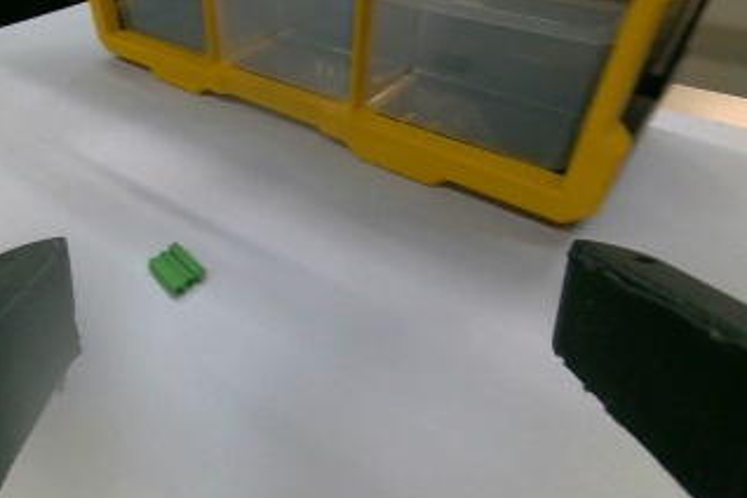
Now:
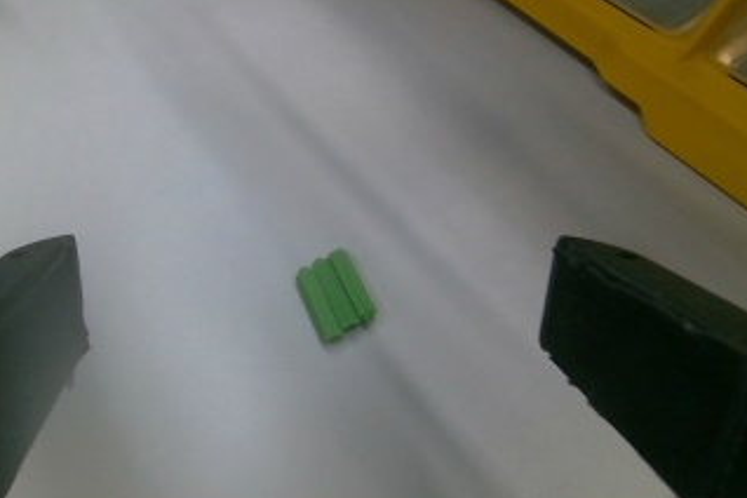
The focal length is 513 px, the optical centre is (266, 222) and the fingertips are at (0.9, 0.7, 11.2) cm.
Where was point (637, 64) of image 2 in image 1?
[334, 118]
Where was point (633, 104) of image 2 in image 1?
[342, 142]
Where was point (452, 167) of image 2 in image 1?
[245, 193]
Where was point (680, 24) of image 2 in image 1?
[346, 95]
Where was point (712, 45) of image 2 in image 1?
[362, 101]
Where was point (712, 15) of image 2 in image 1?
[353, 87]
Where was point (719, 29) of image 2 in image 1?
[360, 93]
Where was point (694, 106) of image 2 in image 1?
[367, 132]
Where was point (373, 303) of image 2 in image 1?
[203, 267]
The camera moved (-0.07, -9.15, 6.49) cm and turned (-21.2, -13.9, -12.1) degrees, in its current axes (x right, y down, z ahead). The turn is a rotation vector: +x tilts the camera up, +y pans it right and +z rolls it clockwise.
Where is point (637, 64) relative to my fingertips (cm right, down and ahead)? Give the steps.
Same point in image 1: (334, 118)
Lens distortion: small
With the camera's turn undone = (334, 118) rotated by (21.2, 13.9, 12.1) degrees = (541, -87)
Parallax in y = -87 - 64 = -151 px
Pixels from centre = -87 - 222 = -309 px
Depth = (focal length * move down - pixels from centre * move ahead) / parallax = (513 * (-9.15) - (-309) * 6.49) / (-151) = (-4693.95 - (-2005.41)) / (-151) = -2688.54 / (-151) = 17.8 cm
Right of the camera ~ 13.1 cm
Down from the camera ~ -5.5 cm
Offset = (right, down, depth) - fingertips = (13.1, -5.5, 17.8) - (0.9, 0.7, 11.2) = (12.2, -6.2, 6.6) cm
Would closing now pinch that exact spot? no
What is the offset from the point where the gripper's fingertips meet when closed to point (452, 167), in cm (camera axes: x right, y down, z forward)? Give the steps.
Same point in image 1: (245, 193)
Lens distortion: small
With the camera's turn undone = (245, 193) rotated by (21.2, 13.9, 12.1) degrees = (405, -4)
Parallax in y = -4 - 167 = -171 px
Pixels from centre = -4 - 222 = -226 px
Depth = (focal length * move down - pixels from centre * move ahead) / parallax = (513 * (-9.15) - (-226) * 6.49) / (-171) = (-4693.95 - (-1466.74)) / (-171) = -3227.21 / (-171) = 18.9 cm
Right of the camera = (x - centre x) * depth / focal length = (452 - 266) * 18.9 / 513 = 6.9 cm
Down from the camera = (y - centre y) * depth / focal length = (167 - 222) * 18.9 / 513 = -2.0 cm
Offset = (right, down, depth) - fingertips = (6.9, -2.0, 18.9) - (0.9, 0.7, 11.2) = (6.0, -2.7, 7.7) cm
Would closing now pinch that exact spot? no
